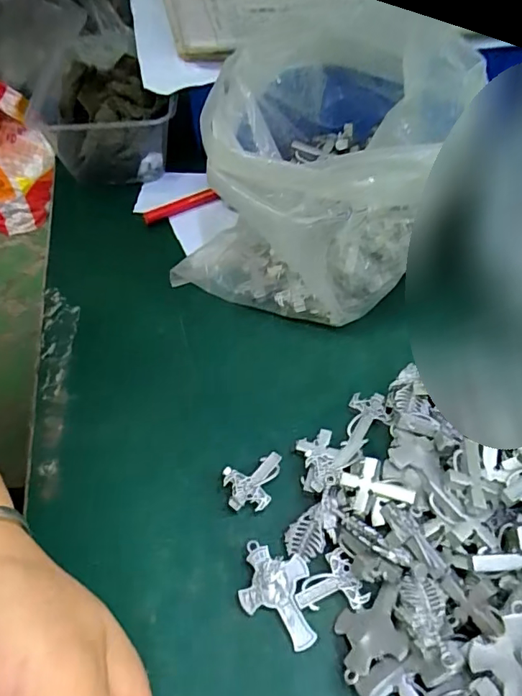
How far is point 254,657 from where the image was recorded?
21.0 centimetres

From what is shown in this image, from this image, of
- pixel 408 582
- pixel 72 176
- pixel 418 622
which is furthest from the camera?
pixel 72 176

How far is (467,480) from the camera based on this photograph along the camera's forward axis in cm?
21.6

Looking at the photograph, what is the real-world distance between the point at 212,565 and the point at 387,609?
0.078 m

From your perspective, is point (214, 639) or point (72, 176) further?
point (72, 176)

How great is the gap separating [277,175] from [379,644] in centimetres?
22.0

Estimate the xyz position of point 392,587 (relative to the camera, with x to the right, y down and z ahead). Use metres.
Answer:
(0.056, 0.101, 0.215)

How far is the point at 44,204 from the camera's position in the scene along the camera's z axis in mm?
1787

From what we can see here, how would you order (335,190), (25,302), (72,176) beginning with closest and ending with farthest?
(335,190), (72,176), (25,302)

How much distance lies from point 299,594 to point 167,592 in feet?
0.193

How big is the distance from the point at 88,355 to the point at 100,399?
1.31 inches

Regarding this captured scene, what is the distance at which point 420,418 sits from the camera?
25.0 cm

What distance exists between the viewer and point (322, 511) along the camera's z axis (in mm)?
233

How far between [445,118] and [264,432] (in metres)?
0.182

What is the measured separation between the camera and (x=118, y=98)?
0.449 m

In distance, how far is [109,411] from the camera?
11.42 inches

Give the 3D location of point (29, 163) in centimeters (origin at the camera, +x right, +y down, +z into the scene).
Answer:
(-83.3, -66.5, 183.4)

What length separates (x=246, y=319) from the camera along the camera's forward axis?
1.063 ft

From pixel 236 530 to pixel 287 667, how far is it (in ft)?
0.196

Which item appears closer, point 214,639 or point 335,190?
point 214,639

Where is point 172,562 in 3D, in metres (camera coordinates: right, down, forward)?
(-0.041, 0.099, 0.236)

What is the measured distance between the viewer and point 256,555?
0.748 feet

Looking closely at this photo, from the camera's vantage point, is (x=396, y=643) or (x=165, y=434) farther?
(x=165, y=434)
